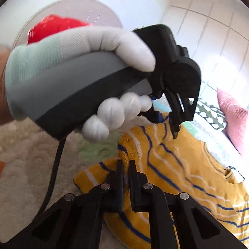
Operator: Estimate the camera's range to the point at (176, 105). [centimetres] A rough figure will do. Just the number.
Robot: 15
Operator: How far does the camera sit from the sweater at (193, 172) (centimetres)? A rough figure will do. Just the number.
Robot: 18
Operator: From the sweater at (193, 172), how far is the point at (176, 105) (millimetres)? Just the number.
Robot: 134
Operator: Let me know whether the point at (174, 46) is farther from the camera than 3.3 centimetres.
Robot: Yes.
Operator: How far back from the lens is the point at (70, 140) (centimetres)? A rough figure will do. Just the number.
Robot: 16
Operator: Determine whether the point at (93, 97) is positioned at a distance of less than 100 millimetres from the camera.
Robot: Yes.
